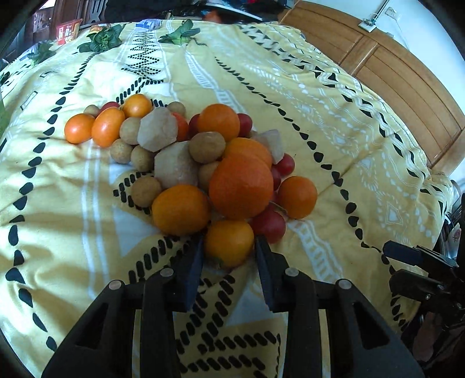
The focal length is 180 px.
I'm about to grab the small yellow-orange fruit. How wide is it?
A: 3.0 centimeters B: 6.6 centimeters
A
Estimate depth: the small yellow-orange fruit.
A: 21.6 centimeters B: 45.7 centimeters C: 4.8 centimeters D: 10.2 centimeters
D
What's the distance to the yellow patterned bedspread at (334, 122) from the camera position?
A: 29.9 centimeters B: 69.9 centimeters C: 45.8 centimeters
A
